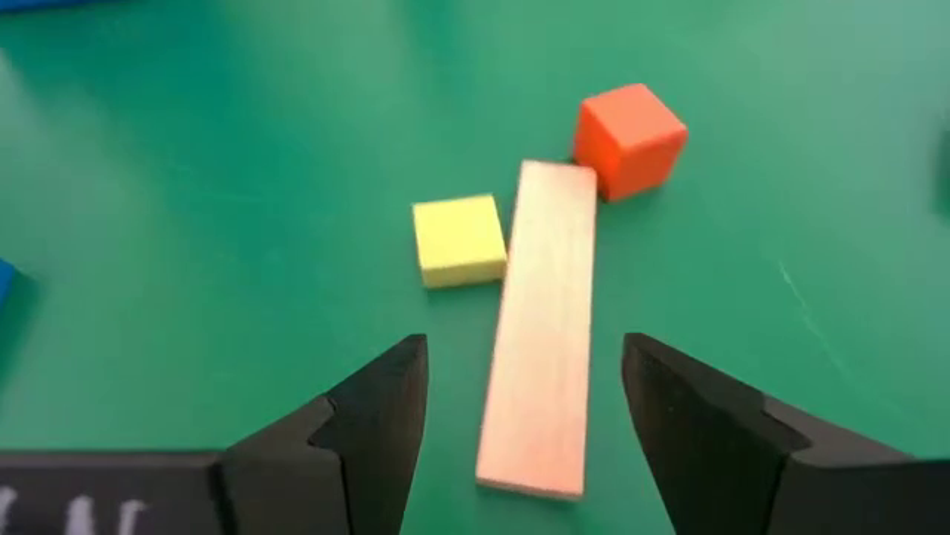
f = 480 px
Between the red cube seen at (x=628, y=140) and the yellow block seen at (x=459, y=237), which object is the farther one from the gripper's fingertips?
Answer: the red cube
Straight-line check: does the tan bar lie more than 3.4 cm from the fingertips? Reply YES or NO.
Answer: YES
